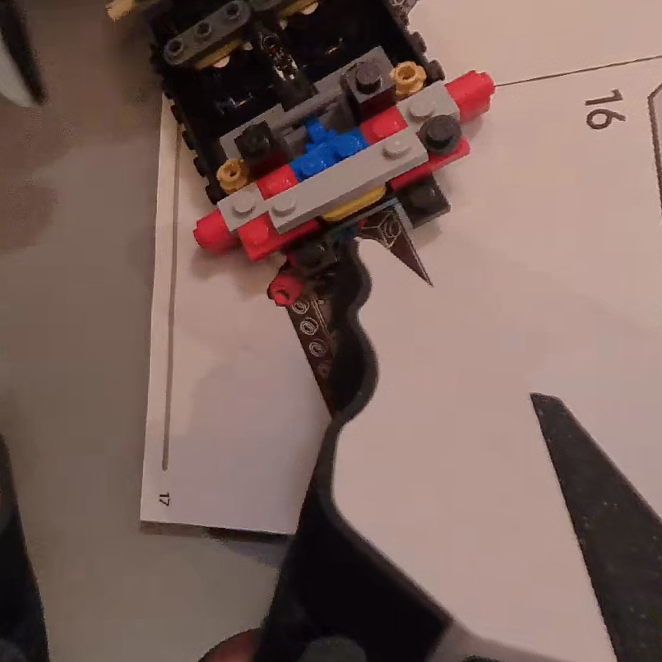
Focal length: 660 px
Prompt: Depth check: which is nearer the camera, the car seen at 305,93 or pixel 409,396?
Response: Pixel 409,396 is closer to the camera.

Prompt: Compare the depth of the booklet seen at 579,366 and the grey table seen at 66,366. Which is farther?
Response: The grey table is further away.

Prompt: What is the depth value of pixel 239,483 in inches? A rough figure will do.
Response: 6 inches, roughly.

